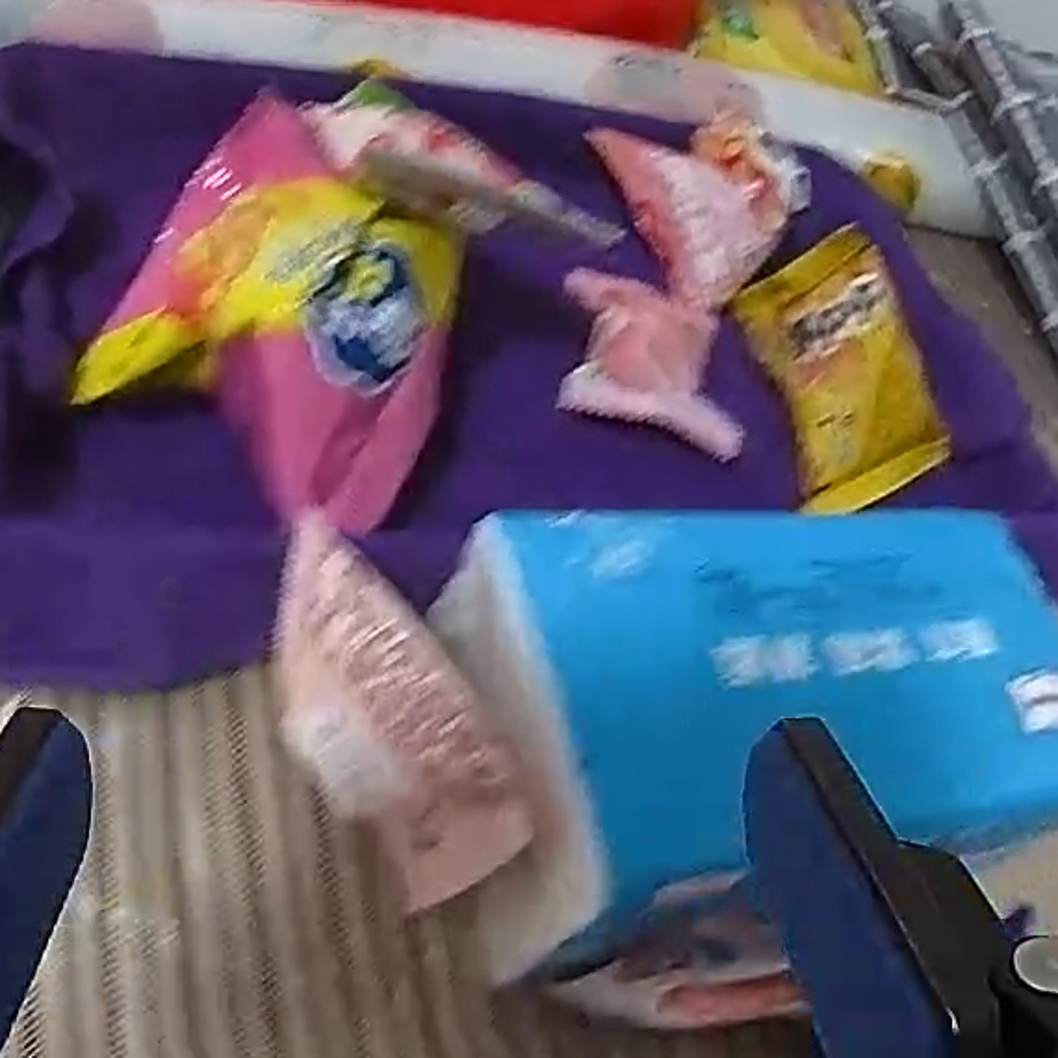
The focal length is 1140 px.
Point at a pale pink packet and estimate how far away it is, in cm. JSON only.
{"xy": [390, 726], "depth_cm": 21.1}
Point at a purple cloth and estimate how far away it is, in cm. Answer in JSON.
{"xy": [39, 542], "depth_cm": 22.2}
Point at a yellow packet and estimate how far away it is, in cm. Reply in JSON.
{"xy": [823, 323], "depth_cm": 33.9}
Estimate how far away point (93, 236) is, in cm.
33.7
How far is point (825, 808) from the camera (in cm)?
9.5
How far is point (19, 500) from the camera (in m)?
0.239
